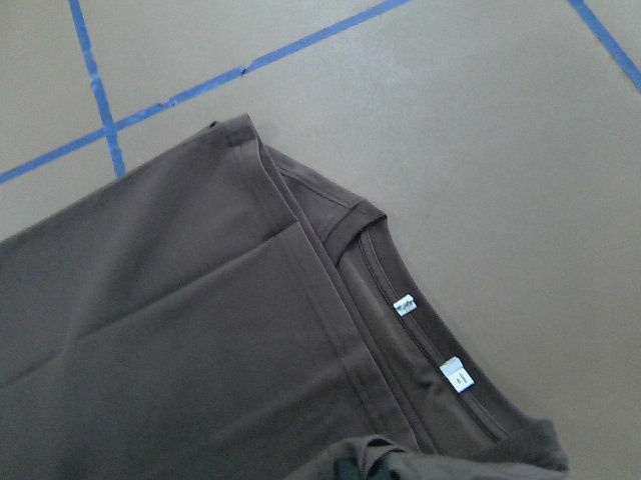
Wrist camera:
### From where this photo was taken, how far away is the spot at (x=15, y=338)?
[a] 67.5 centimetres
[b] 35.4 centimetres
[b]

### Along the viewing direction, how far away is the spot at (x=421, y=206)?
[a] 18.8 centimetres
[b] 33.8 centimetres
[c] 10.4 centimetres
[b]

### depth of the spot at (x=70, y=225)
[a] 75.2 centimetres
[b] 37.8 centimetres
[b]

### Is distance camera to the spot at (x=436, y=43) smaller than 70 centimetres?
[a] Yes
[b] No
[a]

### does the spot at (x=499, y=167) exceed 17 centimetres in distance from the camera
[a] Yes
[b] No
[a]

